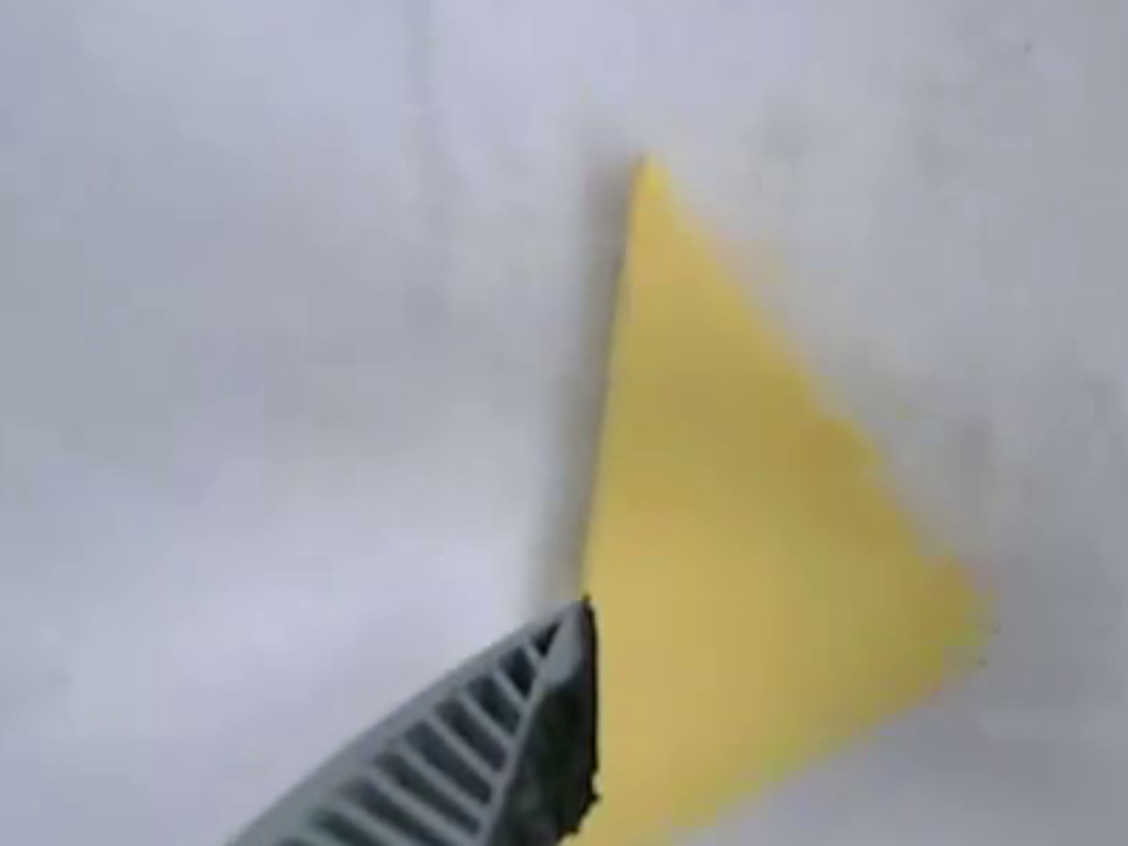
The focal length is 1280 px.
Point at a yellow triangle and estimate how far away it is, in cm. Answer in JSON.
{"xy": [779, 610], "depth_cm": 15.0}
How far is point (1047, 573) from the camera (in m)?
0.147
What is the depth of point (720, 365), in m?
0.138
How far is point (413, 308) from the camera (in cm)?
13.6
